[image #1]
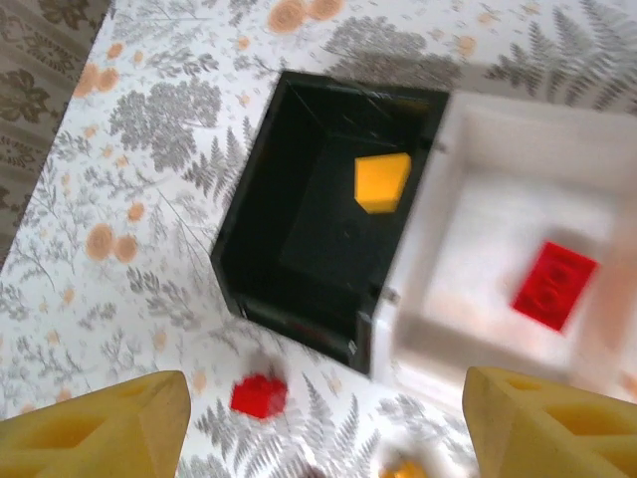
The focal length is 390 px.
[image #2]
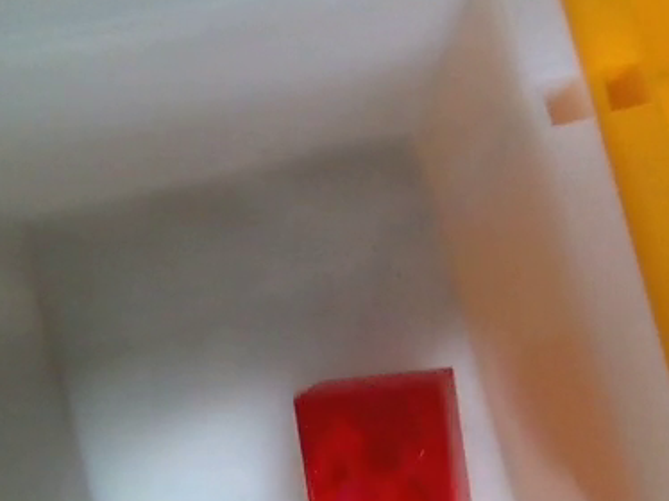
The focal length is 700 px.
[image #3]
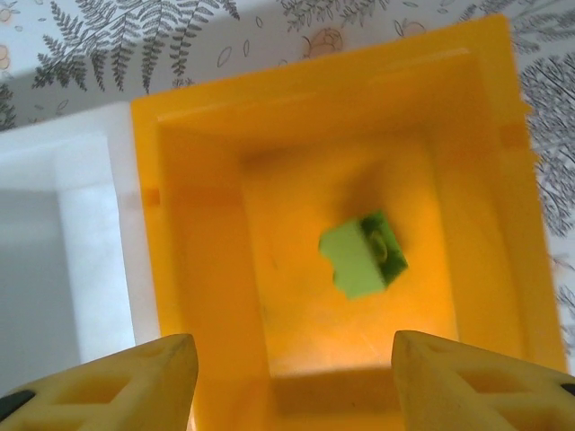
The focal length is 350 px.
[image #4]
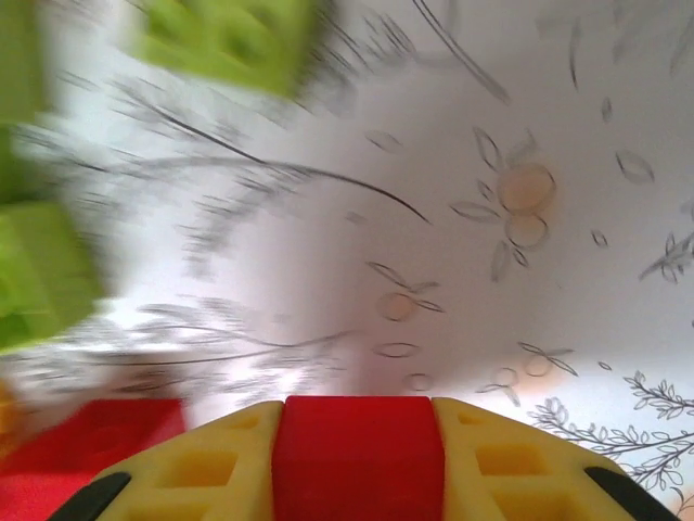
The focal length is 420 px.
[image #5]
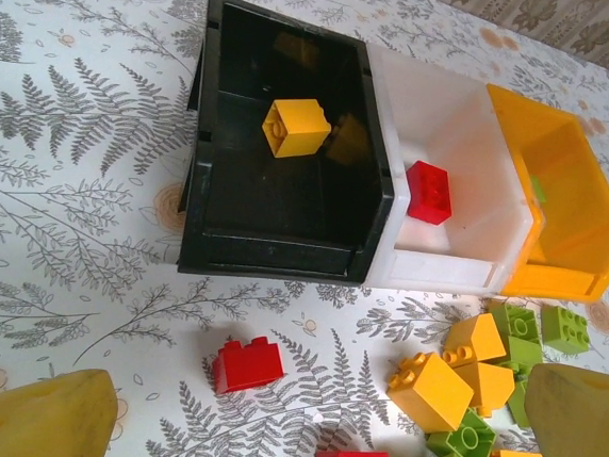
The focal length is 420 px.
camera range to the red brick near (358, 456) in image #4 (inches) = 2.9
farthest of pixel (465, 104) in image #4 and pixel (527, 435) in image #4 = pixel (465, 104) in image #4
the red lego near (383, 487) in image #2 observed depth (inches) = 4.8
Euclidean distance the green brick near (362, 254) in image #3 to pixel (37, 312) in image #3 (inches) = 7.0
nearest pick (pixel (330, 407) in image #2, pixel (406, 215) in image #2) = pixel (330, 407) in image #2
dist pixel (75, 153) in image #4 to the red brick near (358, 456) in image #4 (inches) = 4.0
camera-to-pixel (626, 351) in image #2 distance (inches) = 3.9
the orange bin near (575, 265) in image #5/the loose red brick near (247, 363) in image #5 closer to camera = loose red brick
